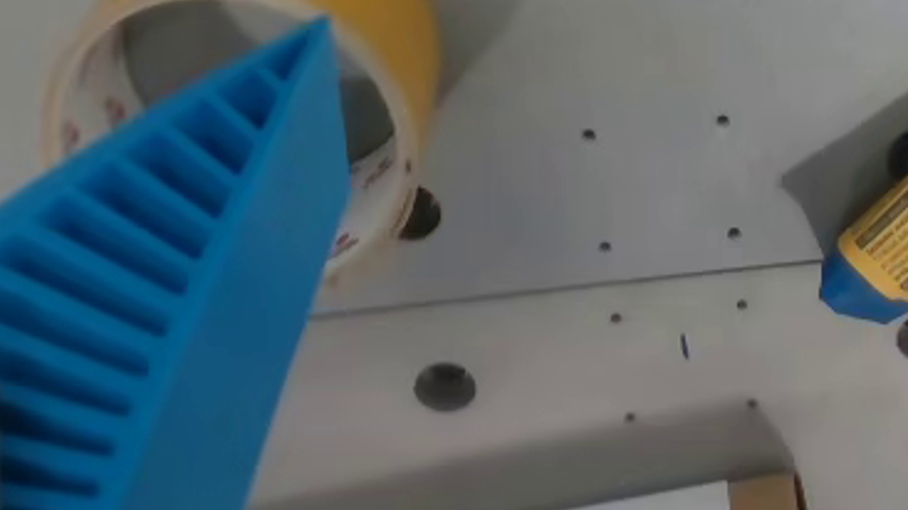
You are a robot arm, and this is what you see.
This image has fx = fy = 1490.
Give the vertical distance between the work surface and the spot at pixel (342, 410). 0.000 m
